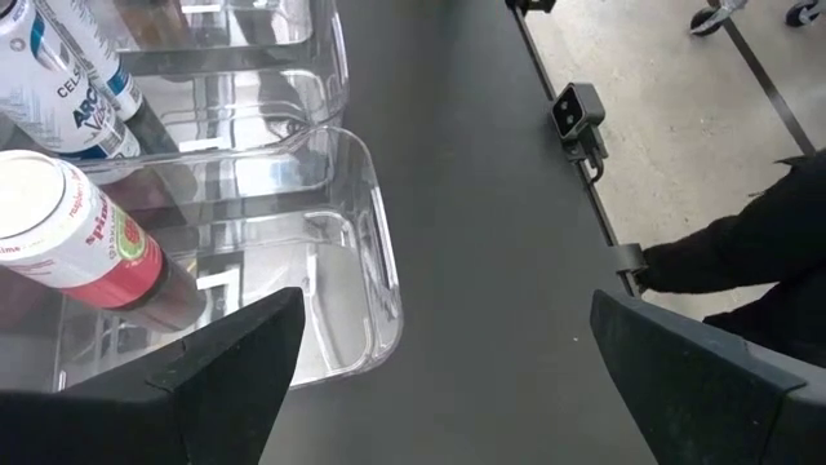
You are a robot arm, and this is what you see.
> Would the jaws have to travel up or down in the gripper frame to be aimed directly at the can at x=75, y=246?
down
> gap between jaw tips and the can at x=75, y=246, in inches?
9.4
